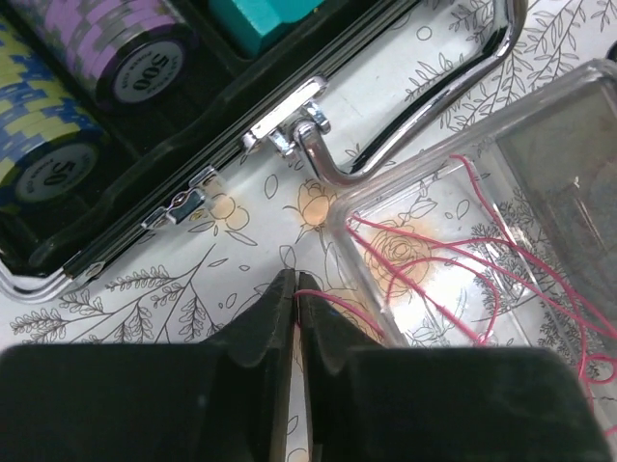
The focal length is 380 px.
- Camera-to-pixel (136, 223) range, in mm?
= 115
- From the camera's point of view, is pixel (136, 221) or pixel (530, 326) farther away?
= pixel (530, 326)
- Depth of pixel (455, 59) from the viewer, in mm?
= 157
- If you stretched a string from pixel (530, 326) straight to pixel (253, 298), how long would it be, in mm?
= 115
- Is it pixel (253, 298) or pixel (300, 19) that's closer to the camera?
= pixel (300, 19)
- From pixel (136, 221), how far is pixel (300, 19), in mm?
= 81
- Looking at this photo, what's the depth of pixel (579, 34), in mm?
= 161
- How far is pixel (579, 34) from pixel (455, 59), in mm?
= 55
